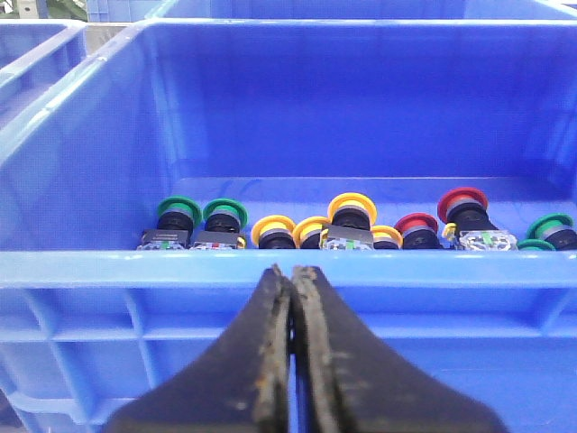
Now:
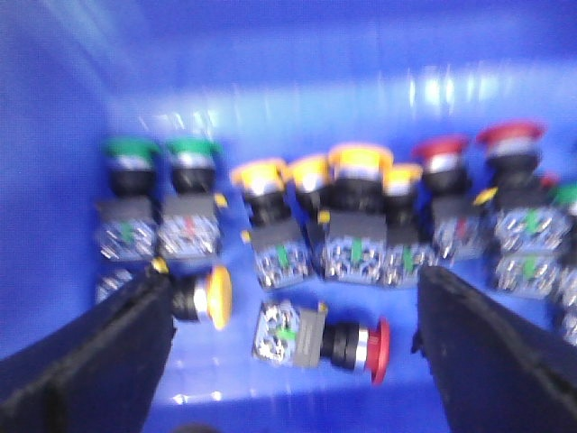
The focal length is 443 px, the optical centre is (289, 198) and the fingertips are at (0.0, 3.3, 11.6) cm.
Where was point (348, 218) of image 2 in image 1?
[343, 228]
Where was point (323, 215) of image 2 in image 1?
[324, 231]
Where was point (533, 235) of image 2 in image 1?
[490, 244]
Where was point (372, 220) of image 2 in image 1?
[362, 231]
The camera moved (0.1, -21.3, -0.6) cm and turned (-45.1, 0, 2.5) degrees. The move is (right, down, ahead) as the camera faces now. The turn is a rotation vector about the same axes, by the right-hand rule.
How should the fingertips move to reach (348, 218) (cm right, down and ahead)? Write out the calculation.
Same point in image 1: (343, 228)
Lens distortion: small
Without the rotation = (343, 228) rotated by (45.1, 0, -2.5) degrees = (353, -194)
Disparity in y = -194 − 218 = -412 px
Pixels from centre = -194 − 198 = -392 px
Depth = (focal length × move down − pixels from centre × move ahead) ÷ disparity = (443 × (-21.3) − (-392) × (-0.6)) ÷ (-412) = (-9435.9 − 235.2) ÷ (-412) = -9671.1 ÷ (-412) = 23.5 cm
Right of the camera = (x − centre x) × depth ÷ focal length = (348 − 289) × 23.5 ÷ 443 = 3.1 cm
Down from the camera = (y − centre y) × depth ÷ focal length = (218 − 198) × 23.5 ÷ 443 = 1.1 cm
Offset = (right, down, depth) − fingertips = (3.1, 1.1, 23.5) − (0.0, 3.3, 11.6) = (3.1, -2.2, 11.9) cm
Between the fingers? no
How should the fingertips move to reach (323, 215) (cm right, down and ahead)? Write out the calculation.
Same point in image 1: (324, 231)
Lens distortion: small
Without the rotation = (324, 231) rotated by (45.1, 0, -2.5) degrees = (327, -187)
Disparity in y = -187 − 215 = -402 px
Pixels from centre = -187 − 198 = -385 px
Depth = (focal length × move down − pixels from centre × move ahead) ÷ disparity = (443 × (-21.3) − (-385) × (-0.6)) ÷ (-402) = (-9435.9 − 231) ÷ (-402) = -9666.9 ÷ (-402) = 24.0 cm
Right of the camera = (x − centre x) × depth ÷ focal length = (323 − 289) × 24.0 ÷ 443 = 1.8 cm
Down from the camera = (y − centre y) × depth ÷ focal length = (215 − 198) × 24.0 ÷ 443 = 0.9 cm
Offset = (right, down, depth) − fingertips = (1.8, 0.9, 24.0) − (0.0, 3.3, 11.6) = (1.8, -2.4, 12.4) cm
Between the fingers? no
